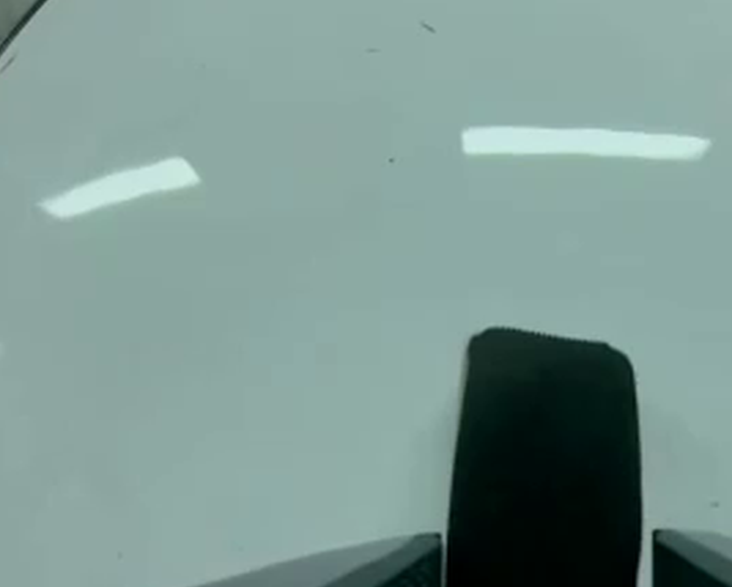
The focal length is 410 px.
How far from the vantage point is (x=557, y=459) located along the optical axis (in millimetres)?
81

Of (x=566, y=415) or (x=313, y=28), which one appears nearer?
(x=566, y=415)

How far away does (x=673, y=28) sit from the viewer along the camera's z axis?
199 mm

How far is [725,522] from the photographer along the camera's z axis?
0.305 feet

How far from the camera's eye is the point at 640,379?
121 millimetres

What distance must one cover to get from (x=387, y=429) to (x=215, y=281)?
86mm

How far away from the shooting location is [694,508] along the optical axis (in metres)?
0.098

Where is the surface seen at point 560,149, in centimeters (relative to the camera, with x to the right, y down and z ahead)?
(8.1, -6.7, 16.8)

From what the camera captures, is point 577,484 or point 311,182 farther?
point 311,182

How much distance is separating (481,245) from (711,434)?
11.5cm

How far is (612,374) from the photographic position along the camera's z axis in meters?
0.087

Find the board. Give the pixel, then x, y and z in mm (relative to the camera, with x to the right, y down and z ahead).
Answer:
(228,330), at (-49, 12, 159)

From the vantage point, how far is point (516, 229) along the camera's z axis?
6.08 inches

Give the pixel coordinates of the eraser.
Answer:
(544, 519)

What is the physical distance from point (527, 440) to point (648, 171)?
5.78 inches

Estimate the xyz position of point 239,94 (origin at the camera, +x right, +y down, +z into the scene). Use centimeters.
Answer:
(-6.6, -9.6, 21.2)

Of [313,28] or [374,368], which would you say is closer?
[374,368]

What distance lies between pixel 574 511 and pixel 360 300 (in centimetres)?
10.1

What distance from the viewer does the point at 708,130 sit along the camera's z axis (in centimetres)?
16.1
